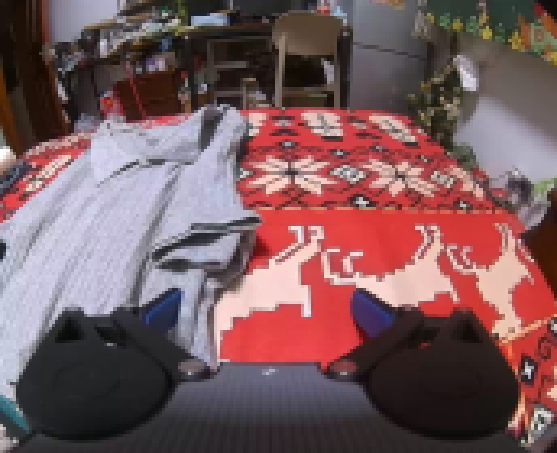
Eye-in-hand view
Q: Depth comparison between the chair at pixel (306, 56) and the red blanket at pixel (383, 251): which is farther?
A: chair
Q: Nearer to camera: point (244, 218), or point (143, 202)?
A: point (244, 218)
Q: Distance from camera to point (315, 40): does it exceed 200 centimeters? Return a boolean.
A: False
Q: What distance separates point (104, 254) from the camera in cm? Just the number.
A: 18.4
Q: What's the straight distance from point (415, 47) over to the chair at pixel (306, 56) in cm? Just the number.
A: 82.2
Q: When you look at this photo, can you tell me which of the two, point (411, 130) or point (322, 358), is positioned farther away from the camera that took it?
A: point (411, 130)
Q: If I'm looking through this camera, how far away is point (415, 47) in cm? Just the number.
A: 106.0
